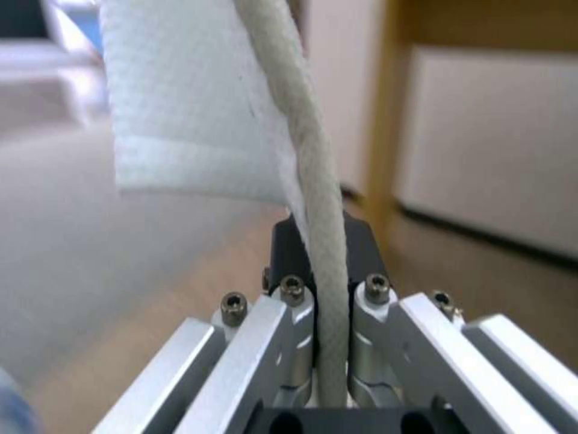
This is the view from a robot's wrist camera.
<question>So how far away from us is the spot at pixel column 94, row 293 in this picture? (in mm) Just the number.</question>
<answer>942</answer>
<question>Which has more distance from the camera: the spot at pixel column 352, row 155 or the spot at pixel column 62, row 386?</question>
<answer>spot at pixel column 352, row 155</answer>
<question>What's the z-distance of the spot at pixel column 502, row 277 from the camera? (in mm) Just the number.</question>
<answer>1008</answer>
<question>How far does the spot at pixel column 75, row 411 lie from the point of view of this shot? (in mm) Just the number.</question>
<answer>648</answer>
